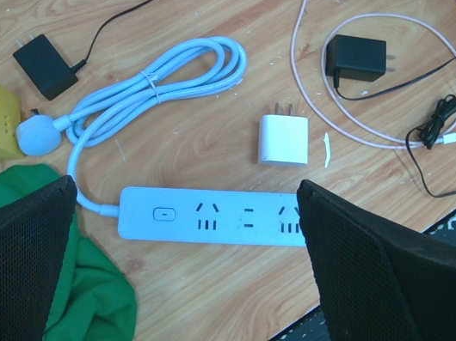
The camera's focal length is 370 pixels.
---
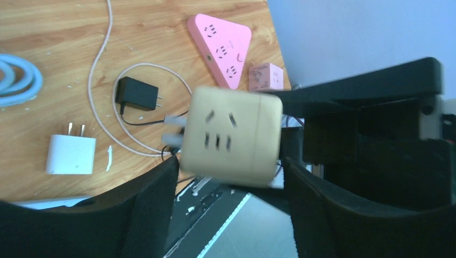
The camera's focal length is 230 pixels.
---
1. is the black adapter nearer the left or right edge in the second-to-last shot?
left
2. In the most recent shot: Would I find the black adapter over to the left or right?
left
